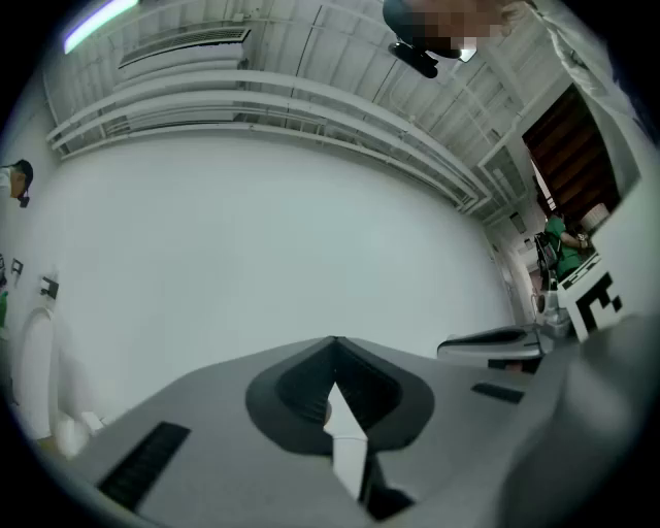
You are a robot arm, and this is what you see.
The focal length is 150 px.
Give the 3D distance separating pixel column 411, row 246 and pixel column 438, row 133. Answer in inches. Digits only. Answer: 61.2
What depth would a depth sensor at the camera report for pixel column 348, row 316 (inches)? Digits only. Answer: 26.7
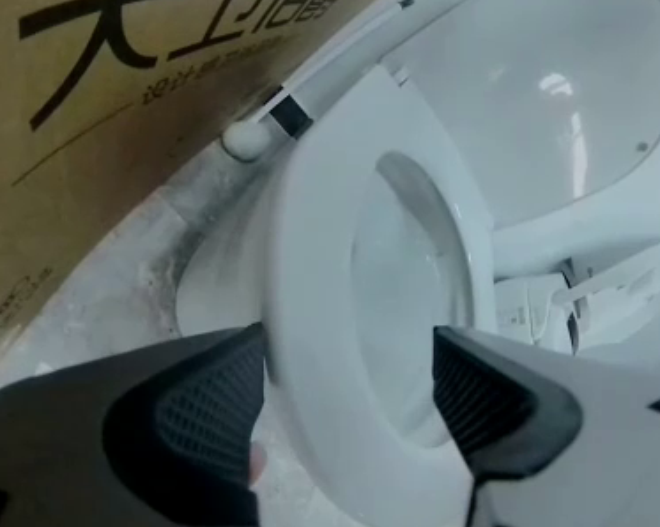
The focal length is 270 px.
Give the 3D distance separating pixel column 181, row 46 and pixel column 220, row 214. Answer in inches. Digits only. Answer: 17.6
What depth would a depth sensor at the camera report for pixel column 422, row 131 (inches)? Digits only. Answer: 11.5
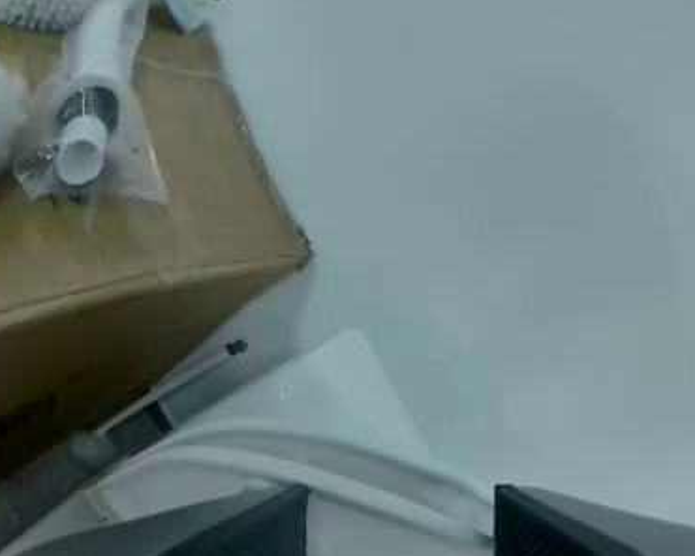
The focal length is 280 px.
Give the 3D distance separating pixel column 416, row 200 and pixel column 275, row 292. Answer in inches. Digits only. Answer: 8.5
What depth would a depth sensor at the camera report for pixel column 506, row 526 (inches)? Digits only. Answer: 2.2
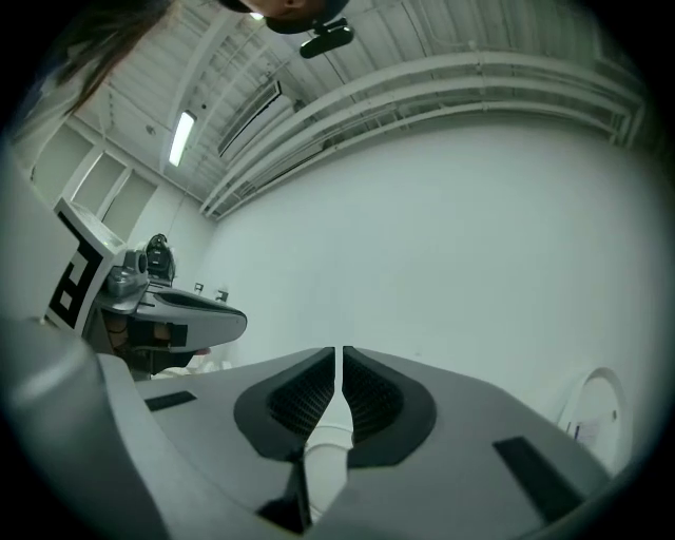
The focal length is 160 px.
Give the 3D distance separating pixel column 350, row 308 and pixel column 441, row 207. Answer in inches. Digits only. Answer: 25.8
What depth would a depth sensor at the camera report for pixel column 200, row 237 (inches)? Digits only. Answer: 97.3
